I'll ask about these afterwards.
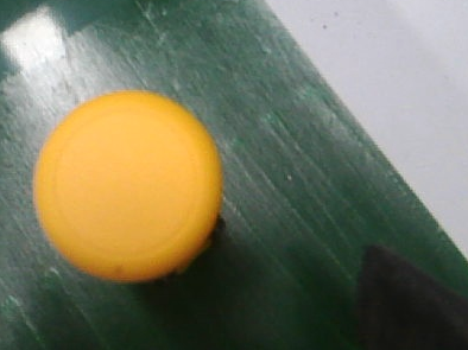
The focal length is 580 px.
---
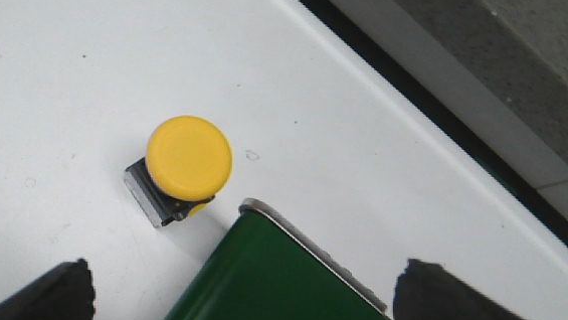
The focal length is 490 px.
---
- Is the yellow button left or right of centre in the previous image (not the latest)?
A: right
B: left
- B
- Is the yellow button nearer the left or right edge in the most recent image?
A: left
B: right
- A
